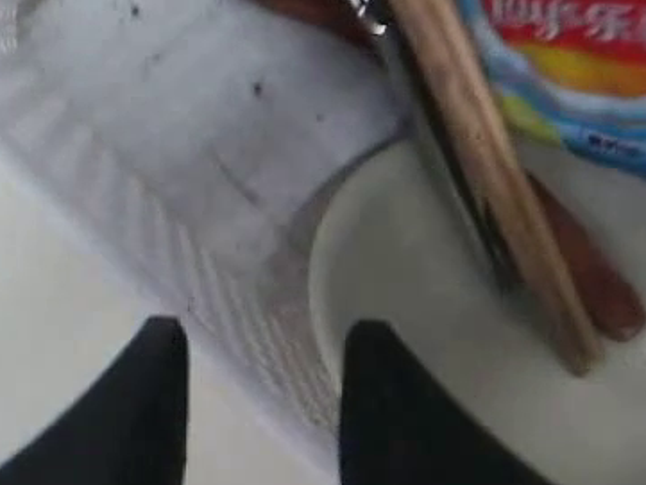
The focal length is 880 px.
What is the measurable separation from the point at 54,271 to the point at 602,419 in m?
0.154

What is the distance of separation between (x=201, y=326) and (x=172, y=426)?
0.063 meters

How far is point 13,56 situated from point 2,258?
58 mm

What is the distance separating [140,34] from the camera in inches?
8.85

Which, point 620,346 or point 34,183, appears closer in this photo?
point 34,183

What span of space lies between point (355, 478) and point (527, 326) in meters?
0.156

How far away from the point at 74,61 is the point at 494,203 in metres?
0.112

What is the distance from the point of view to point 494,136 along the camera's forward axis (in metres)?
0.198

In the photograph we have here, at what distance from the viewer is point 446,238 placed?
0.248 m

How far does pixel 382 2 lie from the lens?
0.578 feet

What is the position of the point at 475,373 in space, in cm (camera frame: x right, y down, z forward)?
(4.2, 3.6, 25.7)

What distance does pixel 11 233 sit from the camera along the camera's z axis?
0.230 metres

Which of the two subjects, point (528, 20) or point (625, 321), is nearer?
point (528, 20)

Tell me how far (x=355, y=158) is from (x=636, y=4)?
10.6 cm

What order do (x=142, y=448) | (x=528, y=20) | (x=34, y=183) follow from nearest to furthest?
(x=142, y=448), (x=34, y=183), (x=528, y=20)

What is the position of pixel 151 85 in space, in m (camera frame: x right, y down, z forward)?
(-0.045, -0.042, 0.228)

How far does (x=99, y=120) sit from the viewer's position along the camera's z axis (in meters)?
0.227

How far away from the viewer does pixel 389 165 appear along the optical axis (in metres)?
0.236

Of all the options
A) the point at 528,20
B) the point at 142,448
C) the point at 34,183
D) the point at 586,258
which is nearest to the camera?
the point at 142,448

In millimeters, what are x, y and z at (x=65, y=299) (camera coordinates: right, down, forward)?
(-70, 16, 238)

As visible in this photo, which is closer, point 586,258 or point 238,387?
point 238,387

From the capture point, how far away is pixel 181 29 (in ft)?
0.744

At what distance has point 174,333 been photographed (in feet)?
0.360
